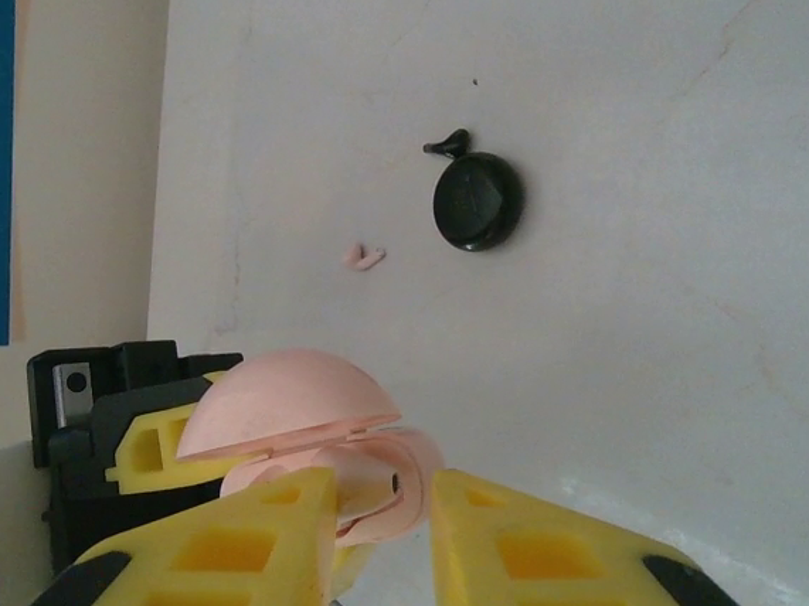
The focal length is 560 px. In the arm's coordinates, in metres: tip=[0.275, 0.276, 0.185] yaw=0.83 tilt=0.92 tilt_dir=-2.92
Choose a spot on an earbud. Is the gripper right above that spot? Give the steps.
Earbud: pixel (393, 483)
Where the gripper would land: (714, 386)
Gap right in the image ≈ -0.006 m
Gap up in the image ≈ -0.002 m
Image right, in the arm's axes = (cos(yaw), sin(yaw)) = (cos(0.83), sin(0.83)) = (0.675, 0.738)
Image up, in the arm's axes = (-sin(yaw), cos(yaw)) = (-0.738, 0.675)
Move = gap right × image right + gap up × image up = -0.006 × (0.675, 0.738) + (-0.002) × (-0.738, 0.675) = (-0.003, -0.006) m
Target = tip + move = (0.275, 0.276) + (-0.003, -0.006) = (0.272, 0.270) m
Distance to move = √((-0.003)² + (-0.006)²) = 0.007 m
Lined up (within 0.02 m)? 0.007 < 0.02, so yes
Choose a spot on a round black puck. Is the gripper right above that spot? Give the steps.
Round black puck: pixel (478, 200)
Where the gripper would land: (714, 386)
Gap right in the image ≈ -0.096 m
Gap up in the image ≈ 0.080 m
Image right, in the arm's axes = (cos(yaw), sin(yaw)) = (cos(0.83), sin(0.83)) = (0.675, 0.738)
Image up, in the arm's axes = (-sin(yaw), cos(yaw)) = (-0.738, 0.675)
Move = gap right × image right + gap up × image up = -0.096 × (0.675, 0.738) + 0.080 × (-0.738, 0.675) = (-0.124, -0.017) m
Target = tip + move = (0.275, 0.276) + (-0.124, -0.017) = (0.151, 0.259) m
Distance to move = √((-0.124)² + (-0.017)²) = 0.125 m
Lined up (within 0.02 m)? 0.125 ≥ 0.02, so no
